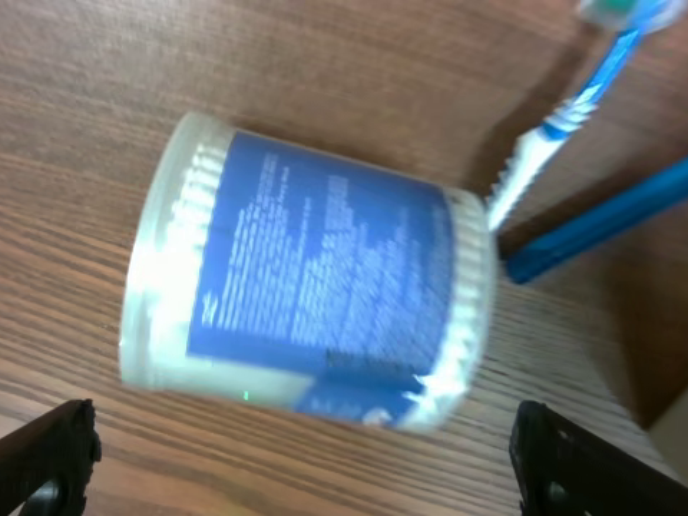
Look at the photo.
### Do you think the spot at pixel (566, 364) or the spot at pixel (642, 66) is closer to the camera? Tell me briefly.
The spot at pixel (642, 66), I think.

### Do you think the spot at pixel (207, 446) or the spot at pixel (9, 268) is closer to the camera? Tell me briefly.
The spot at pixel (9, 268), I think.

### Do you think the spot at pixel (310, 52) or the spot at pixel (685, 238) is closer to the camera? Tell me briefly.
The spot at pixel (310, 52), I think.

